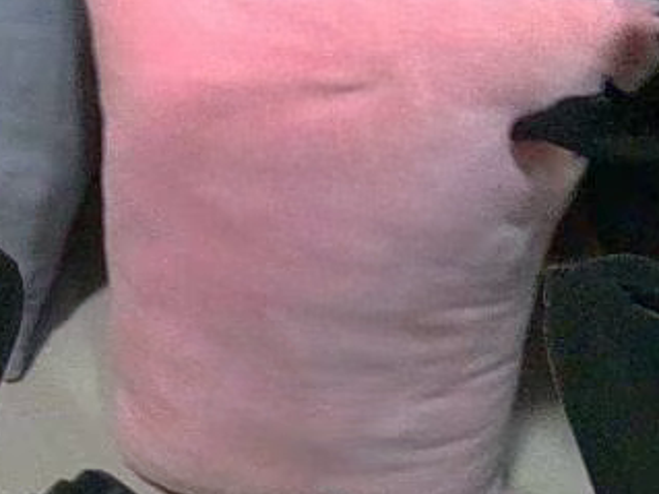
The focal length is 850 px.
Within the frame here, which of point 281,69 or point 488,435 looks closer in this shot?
point 281,69

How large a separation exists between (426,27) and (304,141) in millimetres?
72

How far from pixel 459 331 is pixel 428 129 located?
116 millimetres

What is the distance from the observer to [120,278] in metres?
0.478

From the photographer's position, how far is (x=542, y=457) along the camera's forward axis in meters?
0.629

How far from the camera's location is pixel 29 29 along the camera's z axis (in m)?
0.459

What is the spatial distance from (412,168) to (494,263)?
6.5 centimetres

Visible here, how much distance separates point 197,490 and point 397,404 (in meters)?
0.174

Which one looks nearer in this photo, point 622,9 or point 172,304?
point 622,9

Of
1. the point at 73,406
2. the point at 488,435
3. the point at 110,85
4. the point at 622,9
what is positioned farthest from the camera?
the point at 73,406

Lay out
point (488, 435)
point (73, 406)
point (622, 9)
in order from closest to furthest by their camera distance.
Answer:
point (622, 9) < point (488, 435) < point (73, 406)

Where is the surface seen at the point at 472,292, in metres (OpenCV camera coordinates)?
(0.067, 0.022, 0.414)

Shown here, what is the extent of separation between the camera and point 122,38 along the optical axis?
40.8cm

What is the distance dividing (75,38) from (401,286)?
23.7 centimetres

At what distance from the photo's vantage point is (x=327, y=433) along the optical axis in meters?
0.478

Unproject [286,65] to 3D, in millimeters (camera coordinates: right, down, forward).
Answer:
(-19, -82, 379)

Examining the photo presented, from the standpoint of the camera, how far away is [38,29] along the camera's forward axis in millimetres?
460

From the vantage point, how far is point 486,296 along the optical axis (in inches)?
16.44

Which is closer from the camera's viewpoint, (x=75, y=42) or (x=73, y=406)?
(x=75, y=42)

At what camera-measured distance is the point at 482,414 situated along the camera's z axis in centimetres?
49.2

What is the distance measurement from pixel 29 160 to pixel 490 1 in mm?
306

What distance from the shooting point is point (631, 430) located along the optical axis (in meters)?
0.089

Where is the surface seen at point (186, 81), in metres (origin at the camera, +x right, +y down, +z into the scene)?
(-0.068, -0.079, 0.396)
